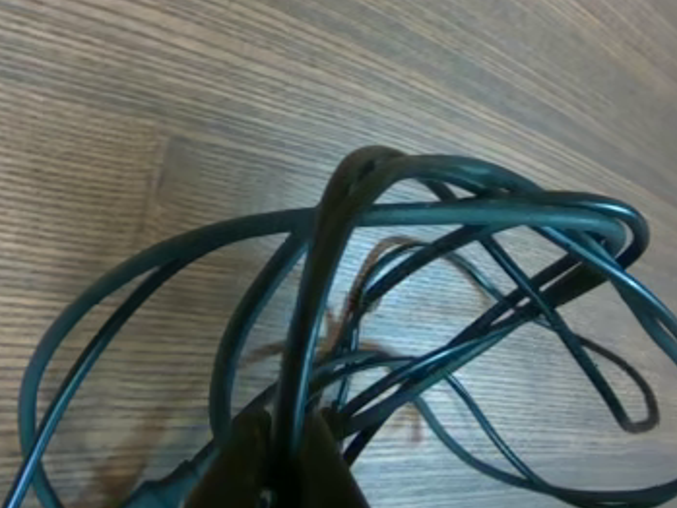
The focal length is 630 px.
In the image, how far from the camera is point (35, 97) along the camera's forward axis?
0.153 meters

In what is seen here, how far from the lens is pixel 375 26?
0.220 metres

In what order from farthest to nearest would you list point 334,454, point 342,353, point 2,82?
1. point 342,353
2. point 2,82
3. point 334,454

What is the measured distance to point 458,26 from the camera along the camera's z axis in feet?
0.810

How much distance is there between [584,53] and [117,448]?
268 mm

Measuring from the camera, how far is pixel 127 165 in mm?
171

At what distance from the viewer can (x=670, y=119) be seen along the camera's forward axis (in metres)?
0.370

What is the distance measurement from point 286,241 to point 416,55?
3.75 inches

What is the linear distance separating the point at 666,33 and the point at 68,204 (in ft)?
1.092

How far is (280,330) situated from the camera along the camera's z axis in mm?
213

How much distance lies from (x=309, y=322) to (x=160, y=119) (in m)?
0.113

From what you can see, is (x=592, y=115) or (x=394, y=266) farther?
(x=592, y=115)

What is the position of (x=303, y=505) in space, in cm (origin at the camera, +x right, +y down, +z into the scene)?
(-0.4, 2.6, 6.7)

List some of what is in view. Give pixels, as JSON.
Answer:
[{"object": "cables", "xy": [334, 229]}]

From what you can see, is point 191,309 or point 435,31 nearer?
point 191,309

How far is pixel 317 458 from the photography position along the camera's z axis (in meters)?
0.077

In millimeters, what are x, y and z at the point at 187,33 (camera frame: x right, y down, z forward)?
(-44, -64, 176)

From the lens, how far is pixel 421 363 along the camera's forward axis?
25.7cm
